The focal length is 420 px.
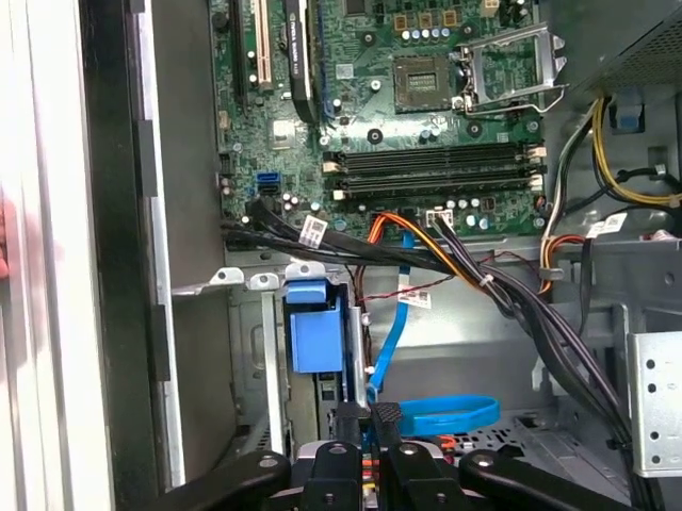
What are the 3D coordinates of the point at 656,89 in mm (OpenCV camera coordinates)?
(225, -121, 296)

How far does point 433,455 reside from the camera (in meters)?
0.115

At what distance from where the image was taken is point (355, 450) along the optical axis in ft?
0.378

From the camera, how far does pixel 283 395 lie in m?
0.189

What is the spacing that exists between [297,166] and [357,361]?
7.02 inches

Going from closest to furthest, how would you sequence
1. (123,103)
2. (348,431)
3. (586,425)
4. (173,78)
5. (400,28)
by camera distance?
(348,431) < (123,103) < (173,78) < (586,425) < (400,28)

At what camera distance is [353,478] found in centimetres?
9.8

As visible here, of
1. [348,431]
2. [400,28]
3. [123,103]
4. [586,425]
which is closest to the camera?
[348,431]

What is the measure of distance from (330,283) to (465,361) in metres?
0.197

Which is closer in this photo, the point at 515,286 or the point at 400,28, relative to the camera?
the point at 515,286

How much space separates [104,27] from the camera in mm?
166

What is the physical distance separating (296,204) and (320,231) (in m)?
0.076

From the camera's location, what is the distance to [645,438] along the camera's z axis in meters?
0.174

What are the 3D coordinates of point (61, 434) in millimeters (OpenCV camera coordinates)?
(-232, 146, 350)

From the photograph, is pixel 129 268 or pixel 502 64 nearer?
pixel 129 268

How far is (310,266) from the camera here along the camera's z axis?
0.591 ft

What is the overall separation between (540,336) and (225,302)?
22.2cm

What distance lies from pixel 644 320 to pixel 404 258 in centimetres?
13.0

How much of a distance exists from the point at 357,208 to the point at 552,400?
215mm

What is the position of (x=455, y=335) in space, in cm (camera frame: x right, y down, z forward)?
(9.3, 6.0, 33.6)

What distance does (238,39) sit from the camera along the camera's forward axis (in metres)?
0.315

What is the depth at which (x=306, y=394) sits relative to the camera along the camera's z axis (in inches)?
7.35

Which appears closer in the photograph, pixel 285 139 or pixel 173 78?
pixel 173 78
